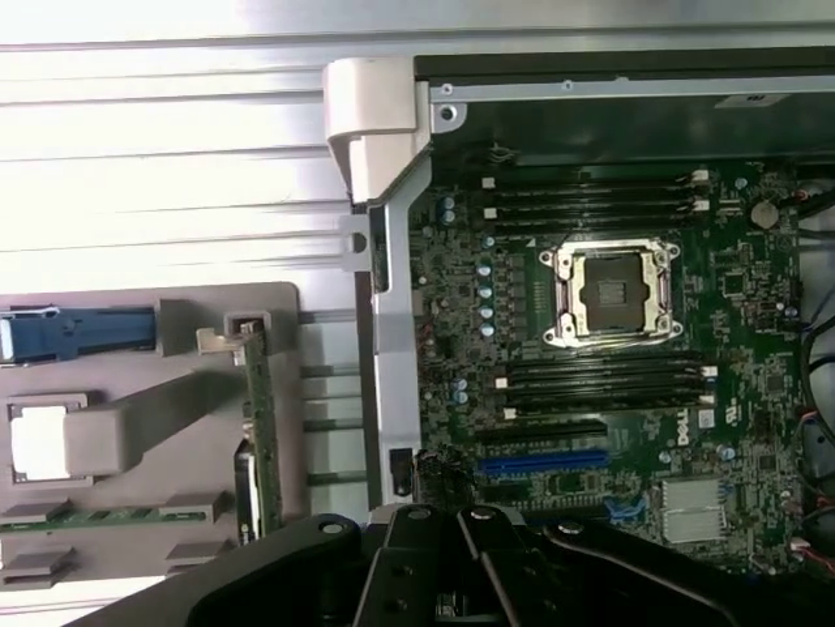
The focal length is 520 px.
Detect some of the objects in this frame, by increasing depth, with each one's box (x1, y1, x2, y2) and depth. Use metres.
- blue plastic part: [0, 307, 157, 364]; 0.221 m
- green expansion card: [241, 323, 282, 537]; 0.305 m
- green computer motherboard: [410, 162, 801, 572]; 0.364 m
- blue plastic part: [479, 449, 609, 477]; 0.364 m

